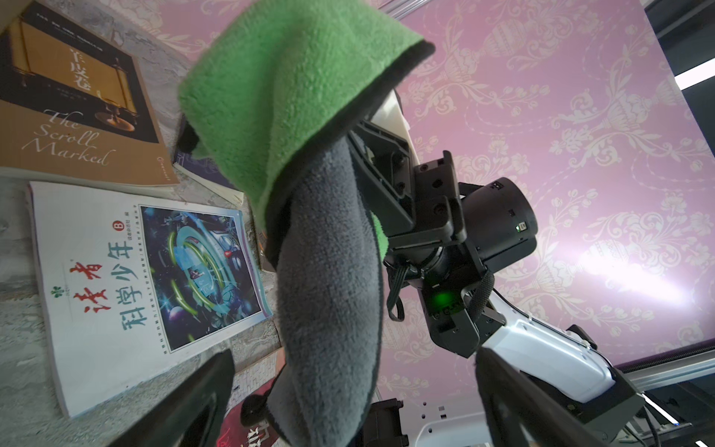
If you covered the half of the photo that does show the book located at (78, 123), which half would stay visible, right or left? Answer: right
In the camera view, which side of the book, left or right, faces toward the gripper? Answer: right
